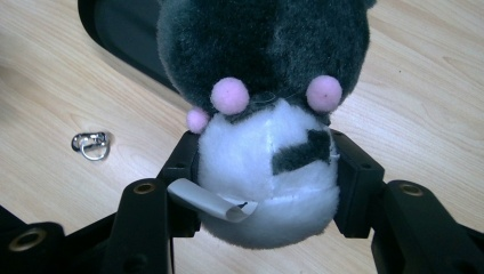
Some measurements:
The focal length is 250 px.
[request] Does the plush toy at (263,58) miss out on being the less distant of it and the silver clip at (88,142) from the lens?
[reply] No.
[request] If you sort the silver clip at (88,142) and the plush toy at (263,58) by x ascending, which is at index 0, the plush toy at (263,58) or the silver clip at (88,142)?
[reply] The silver clip.
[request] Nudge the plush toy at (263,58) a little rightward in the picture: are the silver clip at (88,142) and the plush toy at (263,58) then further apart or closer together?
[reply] Further apart.
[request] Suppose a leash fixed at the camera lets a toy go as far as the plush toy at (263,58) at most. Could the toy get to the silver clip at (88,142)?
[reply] No.
